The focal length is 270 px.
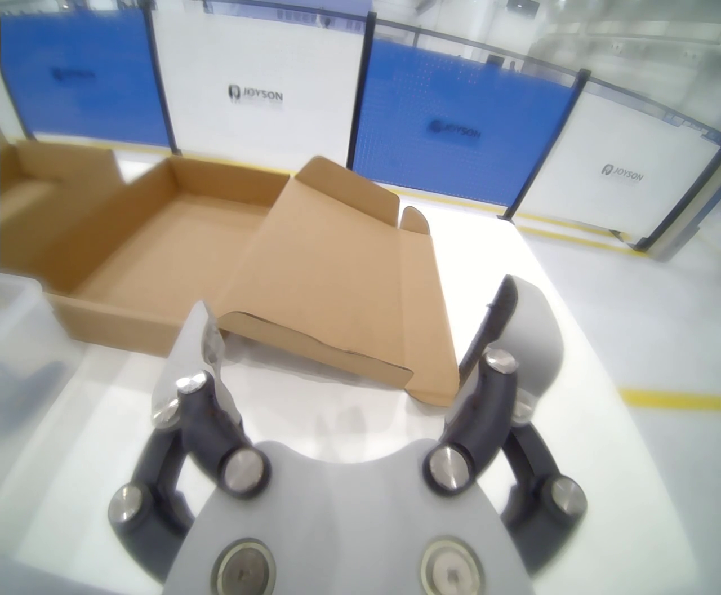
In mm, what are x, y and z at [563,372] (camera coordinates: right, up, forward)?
(271, -111, 337)

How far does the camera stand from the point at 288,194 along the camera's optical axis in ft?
1.352

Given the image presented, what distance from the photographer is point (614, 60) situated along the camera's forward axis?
1.652m

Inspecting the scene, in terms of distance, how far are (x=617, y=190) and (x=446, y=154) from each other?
1.646 meters

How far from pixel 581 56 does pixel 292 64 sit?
1.984 meters

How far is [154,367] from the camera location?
26.8 cm

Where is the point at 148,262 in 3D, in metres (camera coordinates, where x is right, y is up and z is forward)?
(-0.279, 0.032, 0.359)

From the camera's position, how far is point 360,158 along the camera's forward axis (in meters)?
2.194

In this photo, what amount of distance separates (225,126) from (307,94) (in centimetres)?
71.1

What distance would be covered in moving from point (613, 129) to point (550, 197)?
652 millimetres

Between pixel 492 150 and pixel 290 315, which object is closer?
pixel 290 315

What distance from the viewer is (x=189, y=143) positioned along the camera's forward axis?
7.199 ft

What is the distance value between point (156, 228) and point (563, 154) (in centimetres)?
282.0

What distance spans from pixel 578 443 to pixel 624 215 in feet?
10.883

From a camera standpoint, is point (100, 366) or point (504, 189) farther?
point (504, 189)

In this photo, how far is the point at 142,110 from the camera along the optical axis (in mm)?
2022

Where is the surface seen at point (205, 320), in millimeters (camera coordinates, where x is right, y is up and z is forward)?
(-54, -12, 99)

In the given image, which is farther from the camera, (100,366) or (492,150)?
(492,150)

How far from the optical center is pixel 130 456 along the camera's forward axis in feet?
0.698

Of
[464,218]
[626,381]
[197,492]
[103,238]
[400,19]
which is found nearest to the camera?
[197,492]

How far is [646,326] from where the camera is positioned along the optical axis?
5.878 ft

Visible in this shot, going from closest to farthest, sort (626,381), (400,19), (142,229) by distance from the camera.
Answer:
(142,229), (626,381), (400,19)

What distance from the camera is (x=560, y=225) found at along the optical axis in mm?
2553
